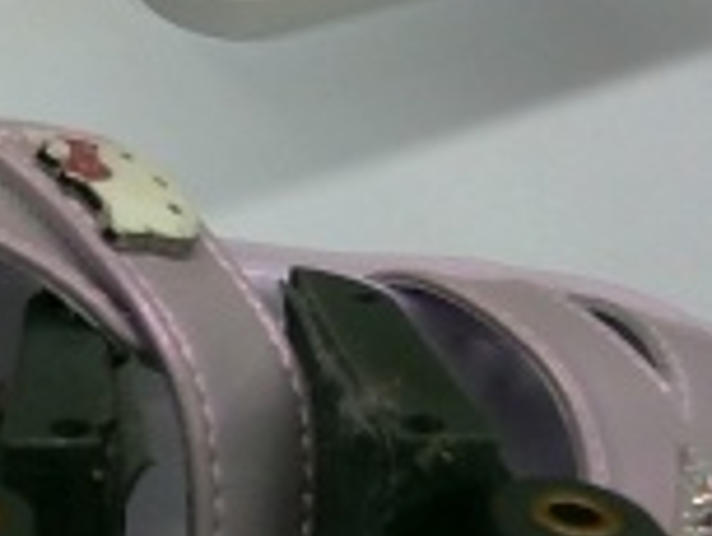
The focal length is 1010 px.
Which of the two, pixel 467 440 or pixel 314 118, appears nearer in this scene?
pixel 467 440

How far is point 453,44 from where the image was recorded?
0.29 meters

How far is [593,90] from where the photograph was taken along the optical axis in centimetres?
29.8

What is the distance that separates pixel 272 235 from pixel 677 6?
186mm

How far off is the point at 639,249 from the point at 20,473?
209 mm

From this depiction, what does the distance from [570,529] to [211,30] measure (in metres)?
0.21

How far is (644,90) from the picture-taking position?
0.31 metres

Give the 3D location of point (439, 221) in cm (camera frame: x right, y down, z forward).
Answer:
(1.8, -1.1, 24.0)

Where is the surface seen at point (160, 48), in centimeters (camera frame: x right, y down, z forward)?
(-4.9, -5.5, 24.9)

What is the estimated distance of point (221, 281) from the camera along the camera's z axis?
96 mm

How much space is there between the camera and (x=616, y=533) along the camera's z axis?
7.3 cm

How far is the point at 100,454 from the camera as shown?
0.237 ft

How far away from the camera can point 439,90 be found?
0.27 metres

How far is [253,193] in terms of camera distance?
0.23 metres

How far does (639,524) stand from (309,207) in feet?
0.53

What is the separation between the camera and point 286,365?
9.4 centimetres

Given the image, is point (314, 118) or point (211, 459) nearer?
point (211, 459)

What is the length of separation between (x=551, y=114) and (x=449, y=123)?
0.107ft

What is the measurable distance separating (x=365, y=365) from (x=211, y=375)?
0.52 inches

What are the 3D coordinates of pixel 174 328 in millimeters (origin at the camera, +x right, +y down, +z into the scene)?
(-16, 5, 89)
